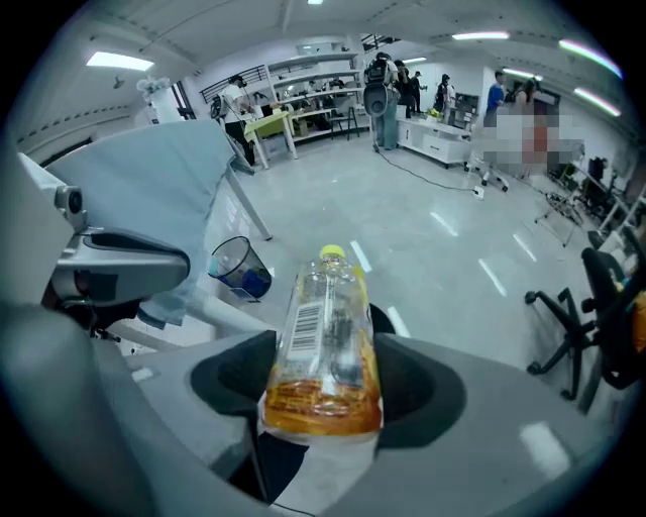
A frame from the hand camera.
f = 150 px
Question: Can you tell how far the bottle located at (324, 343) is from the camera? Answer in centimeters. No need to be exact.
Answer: The bottle located at (324, 343) appears at a camera distance of 7 cm.

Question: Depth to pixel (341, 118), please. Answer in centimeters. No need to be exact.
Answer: From the lens, pixel (341, 118) is about 237 cm away.

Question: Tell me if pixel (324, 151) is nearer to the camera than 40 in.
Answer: no

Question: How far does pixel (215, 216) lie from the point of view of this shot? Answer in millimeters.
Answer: Looking through the camera, pixel (215, 216) is about 1514 mm away.

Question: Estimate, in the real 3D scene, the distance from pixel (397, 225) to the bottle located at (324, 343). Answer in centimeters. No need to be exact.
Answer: Straight-line distance, pixel (397, 225) to the bottle located at (324, 343): 99 cm.

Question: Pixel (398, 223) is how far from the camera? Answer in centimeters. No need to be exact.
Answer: Measured from the camera, pixel (398, 223) is 91 cm away.

